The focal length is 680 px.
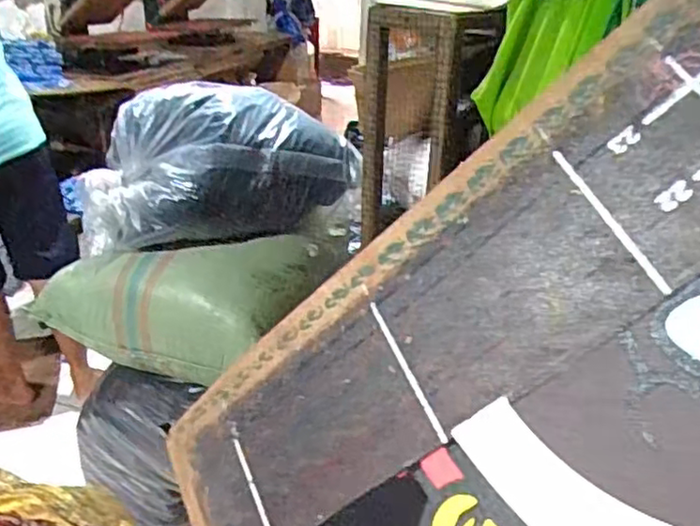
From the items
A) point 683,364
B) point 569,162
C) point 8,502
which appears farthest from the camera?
point 8,502

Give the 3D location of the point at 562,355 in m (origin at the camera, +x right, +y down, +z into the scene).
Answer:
(0.077, 0.034, 0.246)

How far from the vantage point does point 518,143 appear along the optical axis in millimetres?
272

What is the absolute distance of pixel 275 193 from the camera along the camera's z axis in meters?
1.44

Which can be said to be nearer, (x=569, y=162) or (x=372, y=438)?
(x=569, y=162)

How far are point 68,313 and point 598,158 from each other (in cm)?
145.7

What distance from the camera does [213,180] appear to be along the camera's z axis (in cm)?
135.6

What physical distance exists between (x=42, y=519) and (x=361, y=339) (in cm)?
65.3

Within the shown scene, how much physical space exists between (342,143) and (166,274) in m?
0.54

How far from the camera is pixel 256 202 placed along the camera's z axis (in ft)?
4.63

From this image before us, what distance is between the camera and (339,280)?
1.028 feet

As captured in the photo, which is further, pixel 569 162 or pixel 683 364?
pixel 569 162

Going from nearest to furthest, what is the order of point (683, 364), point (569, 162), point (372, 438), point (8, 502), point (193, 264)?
point (683, 364)
point (569, 162)
point (372, 438)
point (8, 502)
point (193, 264)

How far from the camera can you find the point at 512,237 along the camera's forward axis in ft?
0.87

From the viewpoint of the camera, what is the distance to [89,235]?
4.668 feet

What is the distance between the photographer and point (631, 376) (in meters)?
0.23

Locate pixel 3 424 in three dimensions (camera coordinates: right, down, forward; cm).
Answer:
(-120.9, 56.1, 235.8)

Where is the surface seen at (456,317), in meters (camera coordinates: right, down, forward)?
(0.043, 0.022, 0.275)

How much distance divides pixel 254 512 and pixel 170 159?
3.877 ft

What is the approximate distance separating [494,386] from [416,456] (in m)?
0.04

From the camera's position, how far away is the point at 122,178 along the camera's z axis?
56.31 inches

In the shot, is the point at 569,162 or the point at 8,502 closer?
the point at 569,162

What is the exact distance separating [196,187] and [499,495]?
1173mm
